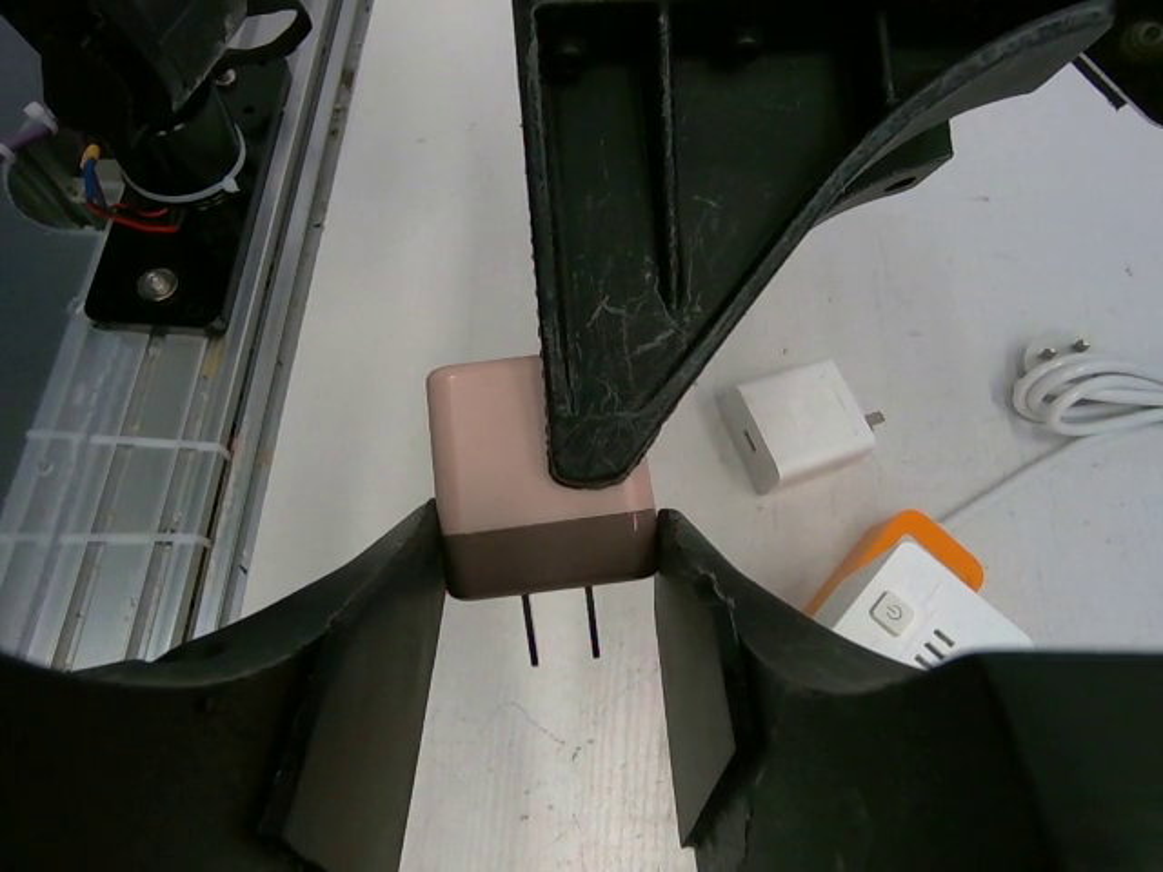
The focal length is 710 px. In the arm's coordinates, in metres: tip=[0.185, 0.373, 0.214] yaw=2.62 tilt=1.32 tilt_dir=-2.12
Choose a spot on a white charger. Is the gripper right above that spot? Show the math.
White charger: pixel (795, 424)
Spot straight below the gripper: (551, 525)
Gap right in the image ≈ 0.129 m
Gap up in the image ≈ 0.109 m
Image right, in the arm's axes = (cos(yaw), sin(yaw)) = (cos(2.62), sin(2.62)) = (-0.867, 0.498)
Image up, in the arm's axes = (-sin(yaw), cos(yaw)) = (-0.498, -0.867)
Move = gap right × image right + gap up × image up = 0.129 × (-0.867, 0.498) + 0.109 × (-0.498, -0.867) = (-0.166, -0.030) m
New position = tip + move = (0.185, 0.373) + (-0.166, -0.030) = (0.019, 0.343) m
Length of the move = √((-0.166)² + (-0.030)²) = 0.169 m
Lined up (within 0.02 m)? 0.169 ≥ 0.02, so no
